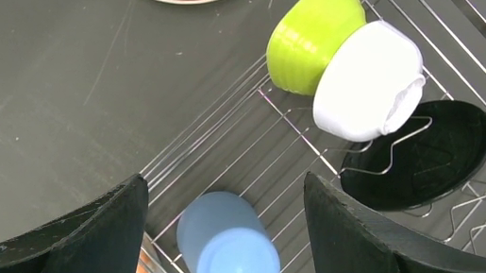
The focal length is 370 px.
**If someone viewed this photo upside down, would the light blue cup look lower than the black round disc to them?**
no

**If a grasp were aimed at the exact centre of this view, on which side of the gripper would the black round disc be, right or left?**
right

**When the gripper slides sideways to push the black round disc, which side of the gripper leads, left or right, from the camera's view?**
right

